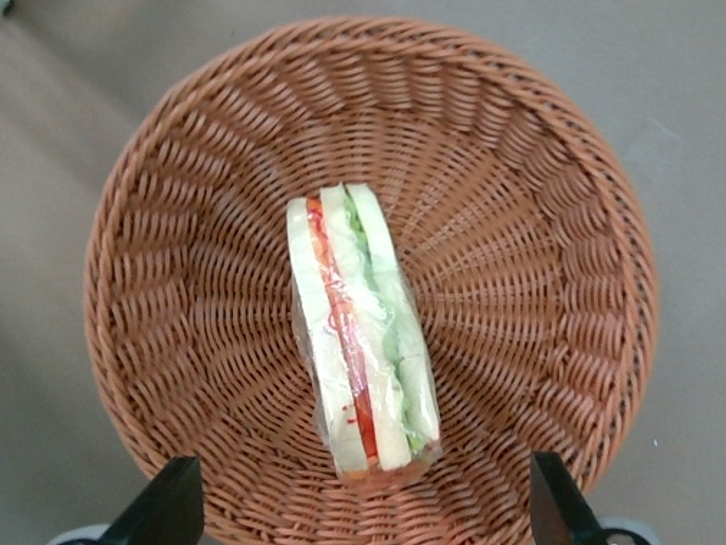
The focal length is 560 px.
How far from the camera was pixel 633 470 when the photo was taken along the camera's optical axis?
0.33 m

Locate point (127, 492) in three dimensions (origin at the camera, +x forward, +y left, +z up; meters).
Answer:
(0.374, 0.152, -0.142)

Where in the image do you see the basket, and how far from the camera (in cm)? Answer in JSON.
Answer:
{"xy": [544, 250], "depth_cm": 31.2}

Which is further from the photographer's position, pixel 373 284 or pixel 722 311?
pixel 722 311

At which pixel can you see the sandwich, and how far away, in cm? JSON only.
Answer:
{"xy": [360, 334], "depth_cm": 24.5}

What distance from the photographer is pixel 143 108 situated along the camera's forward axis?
1.119 feet

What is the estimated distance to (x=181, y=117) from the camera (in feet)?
0.93

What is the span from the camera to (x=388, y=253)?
274mm

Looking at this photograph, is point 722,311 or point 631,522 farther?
point 631,522

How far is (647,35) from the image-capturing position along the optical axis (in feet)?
0.99

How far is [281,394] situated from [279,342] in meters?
0.03

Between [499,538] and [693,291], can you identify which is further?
[693,291]

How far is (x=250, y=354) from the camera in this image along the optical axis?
1.110 ft

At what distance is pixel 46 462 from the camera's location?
1.241ft

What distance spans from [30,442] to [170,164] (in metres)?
0.22

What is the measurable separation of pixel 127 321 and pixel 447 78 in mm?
213

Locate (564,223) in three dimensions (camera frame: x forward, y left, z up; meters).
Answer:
(0.297, -0.110, 0.027)

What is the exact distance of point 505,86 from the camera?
259 mm

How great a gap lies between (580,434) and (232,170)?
0.793 ft
